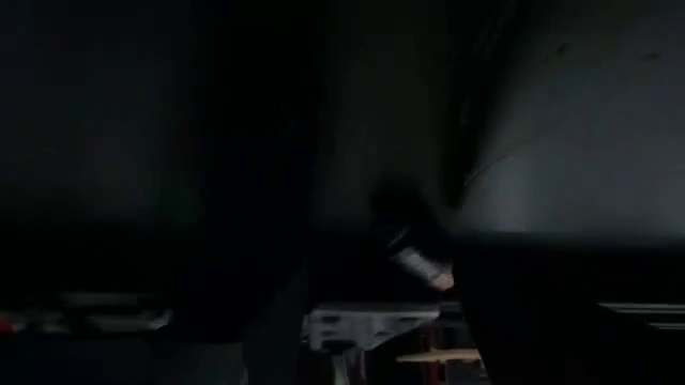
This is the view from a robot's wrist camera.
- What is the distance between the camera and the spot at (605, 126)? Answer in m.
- It's roughly 0.066 meters from the lens.
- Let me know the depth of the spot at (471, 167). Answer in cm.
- Approximately 7.3 centimeters.
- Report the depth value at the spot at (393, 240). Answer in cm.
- 10.3 centimeters.
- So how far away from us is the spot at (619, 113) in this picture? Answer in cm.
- The camera is 6.3 centimeters from the spot at (619, 113).
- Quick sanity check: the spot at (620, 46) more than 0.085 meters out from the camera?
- no
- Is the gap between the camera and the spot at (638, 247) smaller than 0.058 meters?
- no
